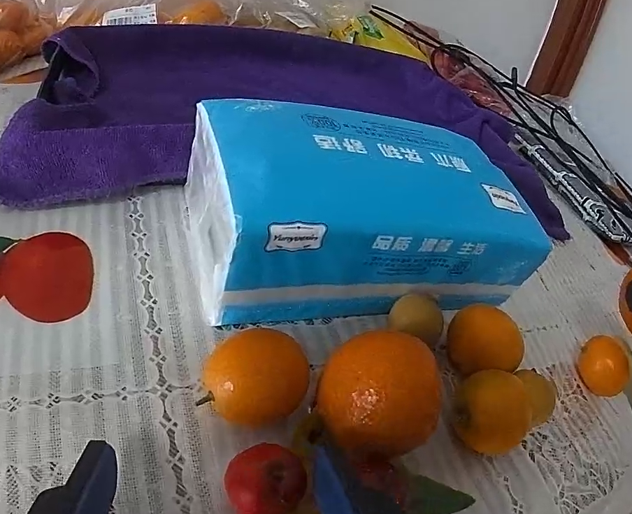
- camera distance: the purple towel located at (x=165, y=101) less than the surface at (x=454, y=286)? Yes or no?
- No.
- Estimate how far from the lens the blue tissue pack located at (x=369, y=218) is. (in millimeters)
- 141 millimeters.
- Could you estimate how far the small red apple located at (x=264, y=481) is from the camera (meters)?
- 0.11 meters.
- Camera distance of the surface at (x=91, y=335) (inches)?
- 5 inches.
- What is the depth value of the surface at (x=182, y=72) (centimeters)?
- 32 centimeters.
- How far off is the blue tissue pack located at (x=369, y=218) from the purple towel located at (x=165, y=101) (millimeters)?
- 200 millimeters.
